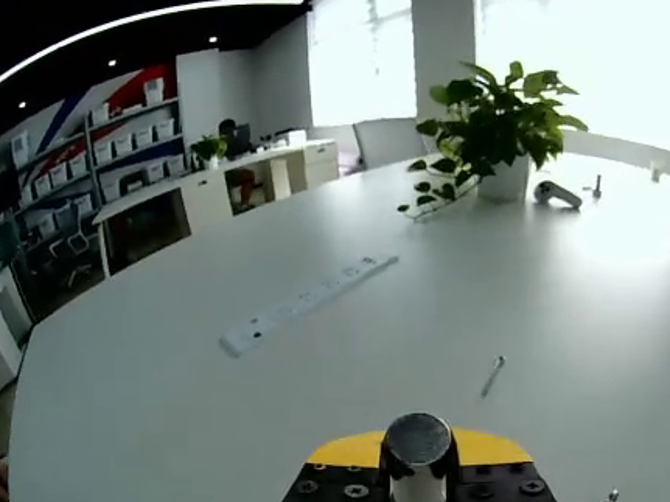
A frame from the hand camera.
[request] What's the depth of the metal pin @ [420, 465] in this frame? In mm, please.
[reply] Somewhere near 78 mm.
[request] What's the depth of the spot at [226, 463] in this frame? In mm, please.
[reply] Somewhere near 231 mm.
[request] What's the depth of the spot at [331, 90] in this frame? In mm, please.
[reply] Somewhere near 3758 mm.
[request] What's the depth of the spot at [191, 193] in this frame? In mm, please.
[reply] Somewhere near 2541 mm.
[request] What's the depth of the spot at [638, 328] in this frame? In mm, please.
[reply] Somewhere near 256 mm.
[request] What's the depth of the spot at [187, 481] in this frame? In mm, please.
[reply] Somewhere near 216 mm.
